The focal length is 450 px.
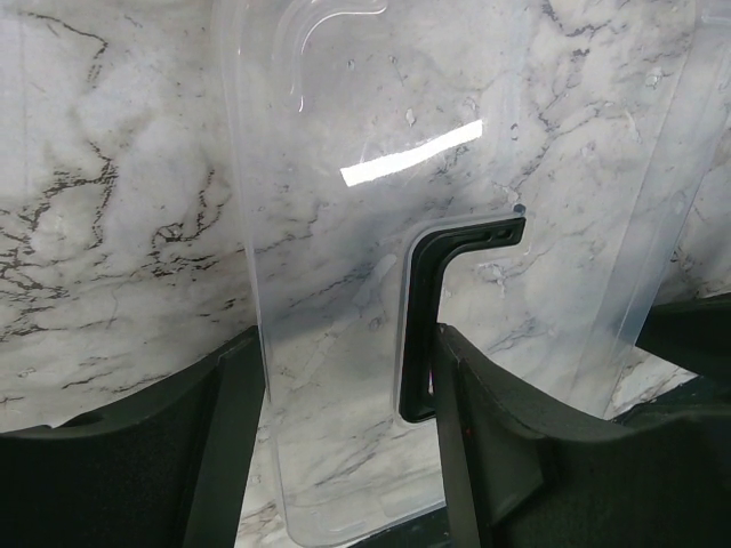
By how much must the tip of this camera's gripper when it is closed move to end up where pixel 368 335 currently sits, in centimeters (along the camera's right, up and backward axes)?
(0.7, -0.2, -2.1)

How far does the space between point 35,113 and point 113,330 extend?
6.1cm

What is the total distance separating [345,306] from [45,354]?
0.091 metres

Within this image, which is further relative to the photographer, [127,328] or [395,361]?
[395,361]

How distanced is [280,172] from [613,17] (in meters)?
0.119

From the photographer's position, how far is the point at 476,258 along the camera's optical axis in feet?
0.564

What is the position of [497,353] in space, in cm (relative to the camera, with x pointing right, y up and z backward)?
(5.9, -3.4, -20.6)

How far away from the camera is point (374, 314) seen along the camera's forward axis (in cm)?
16.6

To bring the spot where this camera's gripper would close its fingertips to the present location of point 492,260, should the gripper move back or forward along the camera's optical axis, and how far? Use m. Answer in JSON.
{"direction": "forward", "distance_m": 0.027}

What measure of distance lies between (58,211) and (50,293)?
0.078ft

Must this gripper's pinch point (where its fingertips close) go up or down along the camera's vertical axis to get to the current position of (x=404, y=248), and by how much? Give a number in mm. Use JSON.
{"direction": "up", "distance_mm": 30}

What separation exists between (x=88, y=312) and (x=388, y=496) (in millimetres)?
173

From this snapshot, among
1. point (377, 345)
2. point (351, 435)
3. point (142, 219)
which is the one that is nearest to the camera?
point (142, 219)

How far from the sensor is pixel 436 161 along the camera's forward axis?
14.4 cm

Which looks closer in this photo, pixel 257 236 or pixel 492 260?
pixel 257 236

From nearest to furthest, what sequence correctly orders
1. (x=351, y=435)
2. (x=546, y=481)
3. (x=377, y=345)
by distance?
(x=546, y=481) < (x=377, y=345) < (x=351, y=435)

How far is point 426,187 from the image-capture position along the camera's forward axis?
0.147 m

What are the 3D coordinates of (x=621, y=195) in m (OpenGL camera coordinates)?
(0.106, 0.035, -0.187)

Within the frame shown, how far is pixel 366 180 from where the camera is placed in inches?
5.42

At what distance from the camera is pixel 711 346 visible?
217 millimetres

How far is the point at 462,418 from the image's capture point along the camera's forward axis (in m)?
0.095

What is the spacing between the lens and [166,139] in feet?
0.364

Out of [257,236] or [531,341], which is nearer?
[257,236]

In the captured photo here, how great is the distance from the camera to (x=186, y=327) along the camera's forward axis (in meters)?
0.139

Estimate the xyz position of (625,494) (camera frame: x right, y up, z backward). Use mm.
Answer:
(24, -20, -42)

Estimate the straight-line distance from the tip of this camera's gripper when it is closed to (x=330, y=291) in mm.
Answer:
16

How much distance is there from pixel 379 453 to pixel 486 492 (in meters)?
0.140
